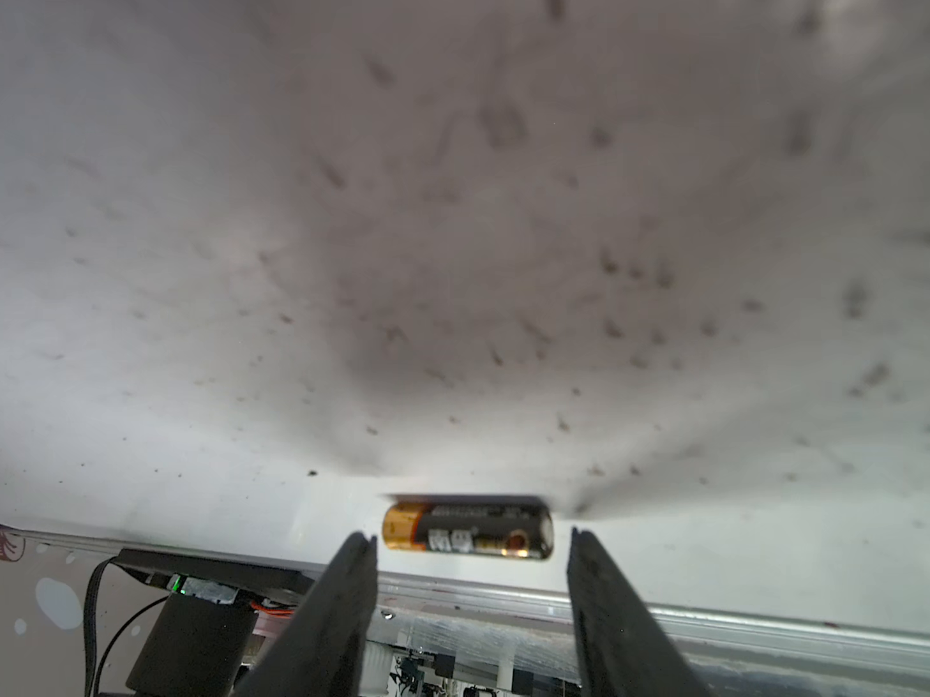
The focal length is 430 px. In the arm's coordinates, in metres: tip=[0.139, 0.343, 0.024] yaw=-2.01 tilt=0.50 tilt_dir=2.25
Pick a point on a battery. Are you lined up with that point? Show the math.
Battery: at (466, 532)
Spot straight below the gripper: (470, 536)
Gap right in the picture ~ 0.000 m
Gap up in the picture ~ -0.001 m
Picture right, in the arm's axes = (cos(yaw), sin(yaw)) = (cos(-2.01), sin(-2.01)) = (-0.425, -0.905)
Picture up, in the arm's axes = (-sin(yaw), cos(yaw)) = (0.905, -0.425)
Move = gap right * picture right + gap up * picture up = 0.000 * (-0.425, -0.905) + (-0.001) * (0.905, -0.425) = (-0.001, 0.000) m
New position = tip + move = (0.139, 0.343) + (-0.001, 0.000) = (0.138, 0.343) m
Distance to move = sqrt((-0.001)**2 + 0.000**2) = 0.001 m
Lined up (within 0.02 m)? 0.001 < 0.02, so yes
